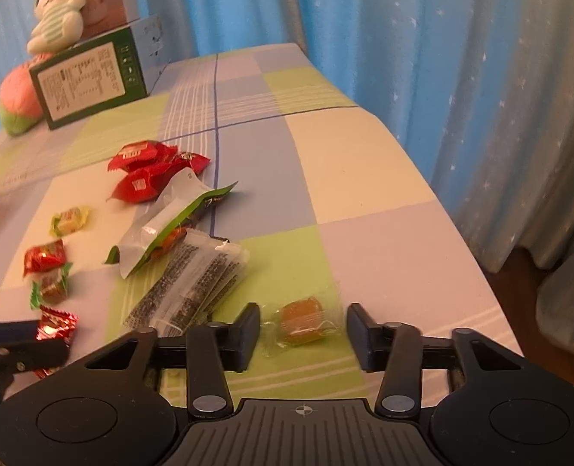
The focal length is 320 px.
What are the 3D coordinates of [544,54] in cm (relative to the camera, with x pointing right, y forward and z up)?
(64.5, 51.9, 45.8)

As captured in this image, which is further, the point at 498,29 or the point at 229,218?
the point at 498,29

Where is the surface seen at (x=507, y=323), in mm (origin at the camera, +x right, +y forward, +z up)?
(128, 151, -53)

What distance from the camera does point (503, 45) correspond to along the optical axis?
57.0cm

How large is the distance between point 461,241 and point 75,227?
12.42 inches

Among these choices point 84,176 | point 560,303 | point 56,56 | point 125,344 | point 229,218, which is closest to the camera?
point 125,344

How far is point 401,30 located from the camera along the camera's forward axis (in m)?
0.581

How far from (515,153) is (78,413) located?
1044 millimetres

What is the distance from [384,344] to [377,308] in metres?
0.082

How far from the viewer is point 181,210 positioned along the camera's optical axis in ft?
0.717

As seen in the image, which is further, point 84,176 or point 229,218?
point 84,176

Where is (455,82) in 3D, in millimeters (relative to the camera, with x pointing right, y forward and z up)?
(443, 699, 403)

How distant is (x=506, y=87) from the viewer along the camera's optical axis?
0.653 m

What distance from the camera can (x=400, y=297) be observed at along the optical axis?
176 millimetres

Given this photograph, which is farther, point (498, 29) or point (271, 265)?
point (498, 29)

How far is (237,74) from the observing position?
18.74 inches

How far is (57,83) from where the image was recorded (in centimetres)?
39.0

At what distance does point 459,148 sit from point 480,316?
0.836 m

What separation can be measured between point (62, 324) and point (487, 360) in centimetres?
22.5

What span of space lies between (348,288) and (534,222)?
1194mm

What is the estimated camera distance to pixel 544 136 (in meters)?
0.645

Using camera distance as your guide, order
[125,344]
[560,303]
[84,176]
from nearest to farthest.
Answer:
[125,344], [84,176], [560,303]

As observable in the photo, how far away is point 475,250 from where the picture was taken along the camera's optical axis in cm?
104.8
